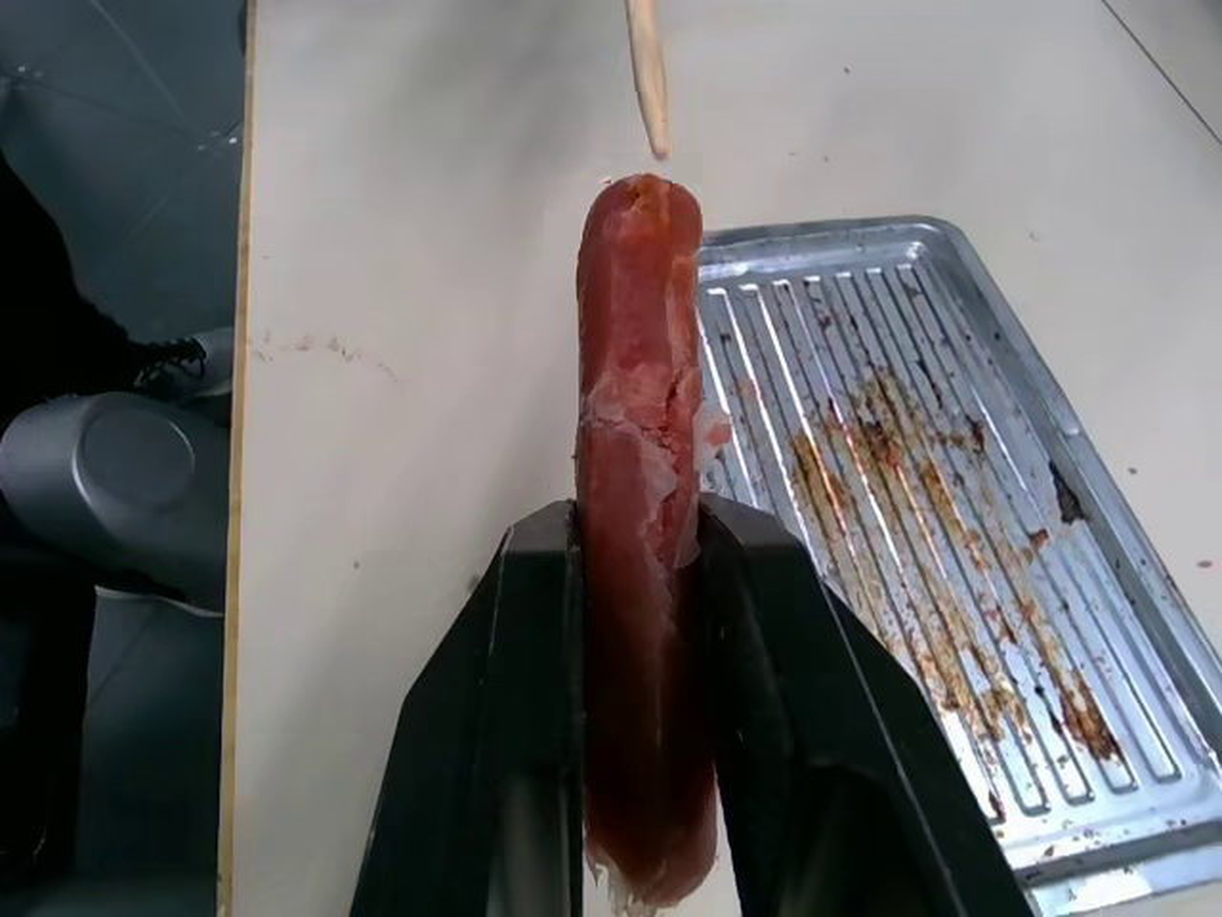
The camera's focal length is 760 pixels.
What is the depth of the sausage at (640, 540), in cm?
8.1
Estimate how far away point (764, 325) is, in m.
0.265
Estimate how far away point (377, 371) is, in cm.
26.8
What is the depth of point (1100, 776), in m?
0.202
